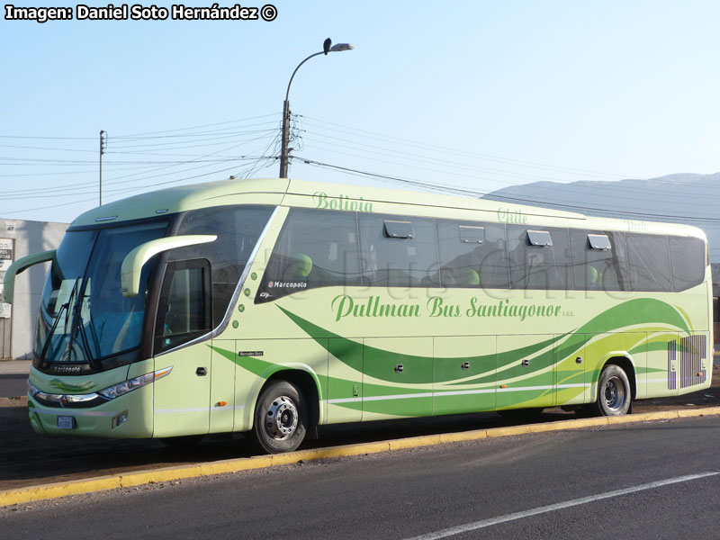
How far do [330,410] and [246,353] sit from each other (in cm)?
159

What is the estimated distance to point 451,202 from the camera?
564 inches

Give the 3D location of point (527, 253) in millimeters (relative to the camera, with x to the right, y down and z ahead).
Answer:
(2823, -280, 15352)

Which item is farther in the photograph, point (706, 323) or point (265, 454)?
point (706, 323)

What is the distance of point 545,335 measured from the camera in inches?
615

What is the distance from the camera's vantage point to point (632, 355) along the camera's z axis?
17109mm

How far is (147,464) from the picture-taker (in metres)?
11.3

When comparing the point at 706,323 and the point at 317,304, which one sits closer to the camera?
the point at 317,304

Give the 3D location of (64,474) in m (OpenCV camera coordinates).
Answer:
(-3.41, 2.36, 10.53)

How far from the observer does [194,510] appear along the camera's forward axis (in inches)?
324

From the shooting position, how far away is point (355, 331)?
42.0 ft

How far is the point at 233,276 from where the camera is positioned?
1140 centimetres

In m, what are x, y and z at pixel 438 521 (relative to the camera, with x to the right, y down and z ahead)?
(0.66, 2.11, 7.66)

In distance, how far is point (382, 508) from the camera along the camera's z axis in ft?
27.0

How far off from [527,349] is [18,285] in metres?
23.7

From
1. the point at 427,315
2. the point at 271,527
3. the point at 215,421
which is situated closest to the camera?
the point at 271,527

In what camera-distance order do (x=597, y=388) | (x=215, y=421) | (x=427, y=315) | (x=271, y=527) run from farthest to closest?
(x=597, y=388) → (x=427, y=315) → (x=215, y=421) → (x=271, y=527)

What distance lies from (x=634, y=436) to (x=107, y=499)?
8.25 meters

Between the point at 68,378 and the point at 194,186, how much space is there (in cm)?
289

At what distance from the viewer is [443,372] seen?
1388cm

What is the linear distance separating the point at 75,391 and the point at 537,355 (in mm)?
8015

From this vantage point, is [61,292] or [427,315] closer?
[61,292]

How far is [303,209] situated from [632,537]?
6.61 meters
